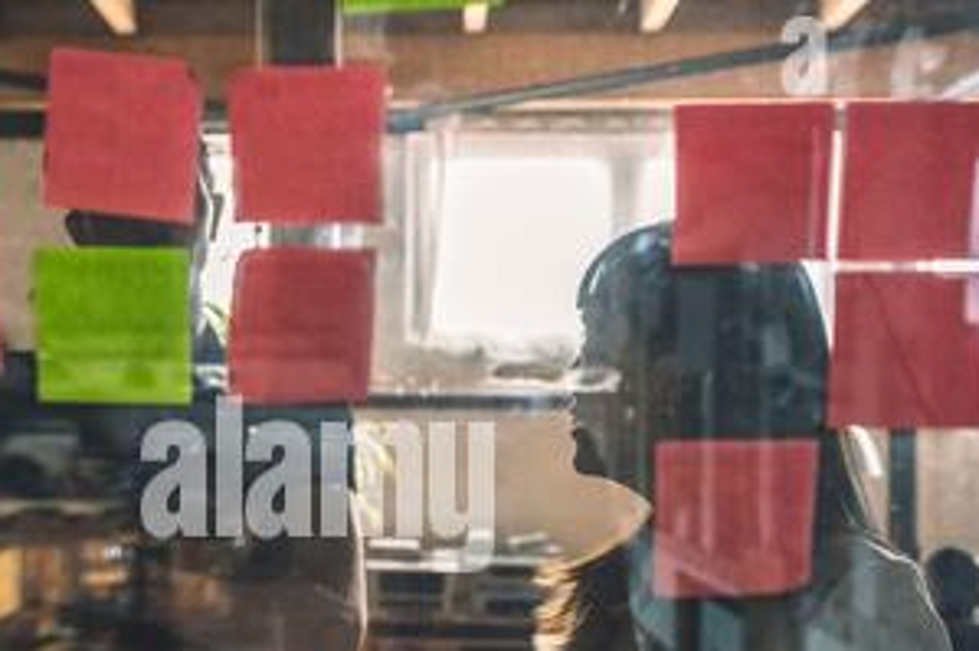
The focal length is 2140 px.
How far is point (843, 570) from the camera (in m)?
1.00
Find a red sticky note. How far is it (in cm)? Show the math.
Pixel: (122, 135)
Edge pixels: (80, 50), (165, 220)
Apparent size = sqrt((165 - 80)^2 + (220 - 50)^2) = 190 px
True size: about 8.9 cm
Distance = focal length * true size / apparent size = 2140 * 8.9 / 190 = 100.2 cm
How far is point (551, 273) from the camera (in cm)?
98.7
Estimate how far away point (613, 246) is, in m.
0.98
